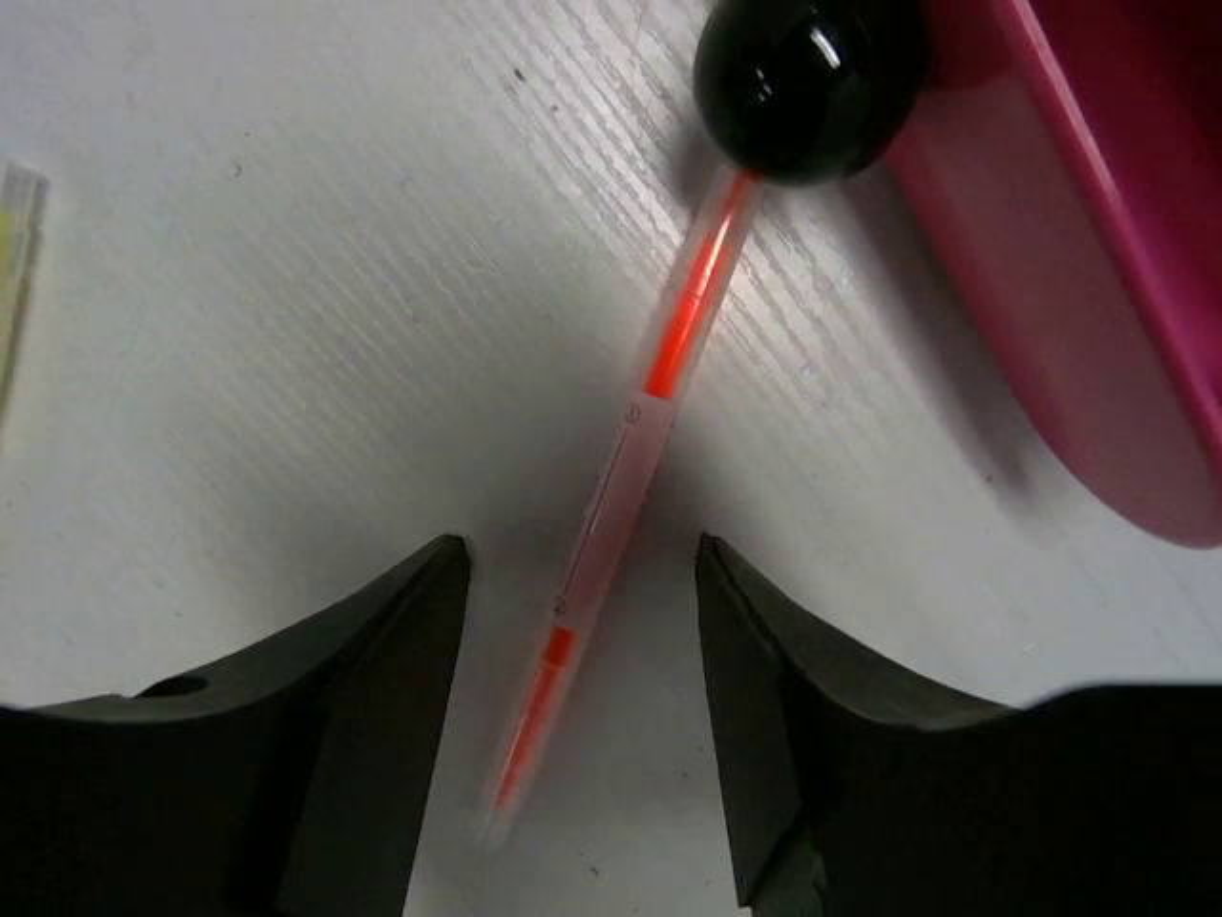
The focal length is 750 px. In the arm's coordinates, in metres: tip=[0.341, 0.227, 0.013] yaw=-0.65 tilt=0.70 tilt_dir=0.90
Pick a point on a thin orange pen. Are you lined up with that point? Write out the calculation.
Thin orange pen: at (631, 430)
Where the gripper would land if lowered straight down: (580, 551)
Offset right in the picture: about 0.010 m
Offset up in the picture: about 0.025 m
Picture right, in the arm's axes = (cos(yaw), sin(yaw)) = (cos(-0.65), sin(-0.65)) = (0.796, -0.605)
Picture up, in the arm's axes = (-sin(yaw), cos(yaw)) = (0.605, 0.796)
Move = offset right * picture right + offset up * picture up = 0.010 * (0.796, -0.605) + 0.025 * (0.605, 0.796) = (0.023, 0.014) m
Goal = tip + move = (0.341, 0.227) + (0.023, 0.014) = (0.364, 0.241) m
Distance to move = sqrt(0.023^2 + 0.014^2) = 0.027 m
Lined up (within 0.02 m)? 0.027 >= 0.02, so no
